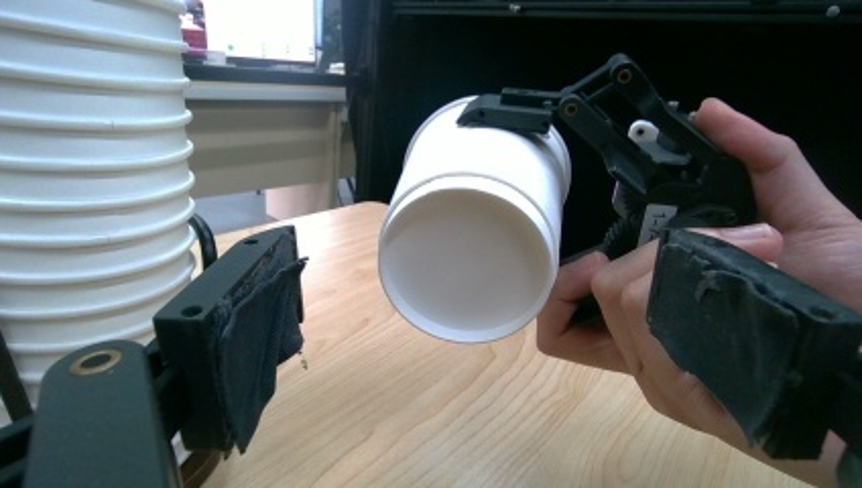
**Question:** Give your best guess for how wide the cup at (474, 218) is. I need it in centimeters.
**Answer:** 5.6 centimeters

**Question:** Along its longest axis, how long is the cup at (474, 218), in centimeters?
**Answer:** 8.4 centimeters

